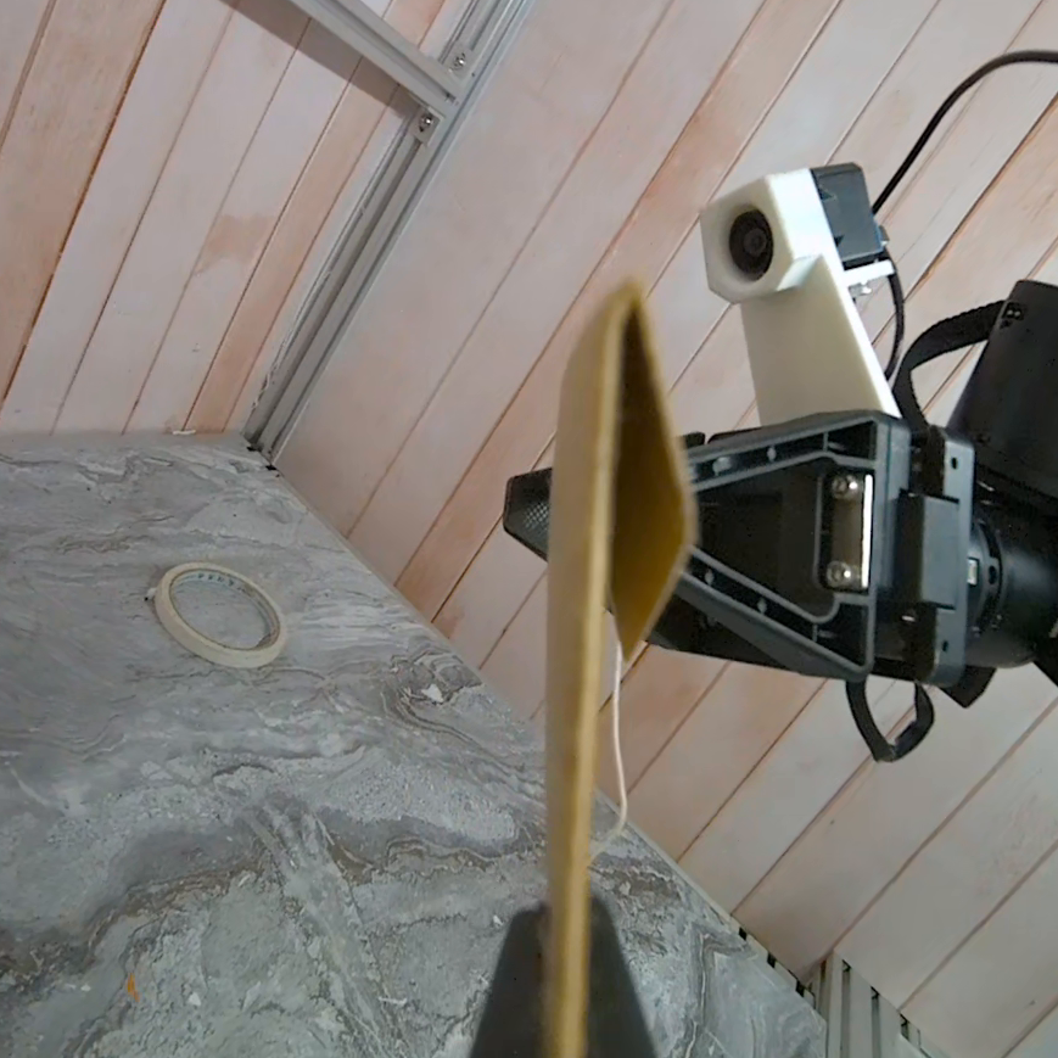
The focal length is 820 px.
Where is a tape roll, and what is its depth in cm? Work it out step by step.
Position in the image: (244, 656)
Edges: (158, 584), (283, 646)
Size in the image = sqrt((283 - 158)**2 + (646 - 584)**2) = 140 px
Actual size ~ 9.2 cm
Depth = focal length * actual size / size in the image = 820 * 9.2 / 140 = 53.9 cm
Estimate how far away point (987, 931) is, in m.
0.683
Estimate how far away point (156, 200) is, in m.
0.614
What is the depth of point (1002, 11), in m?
0.639
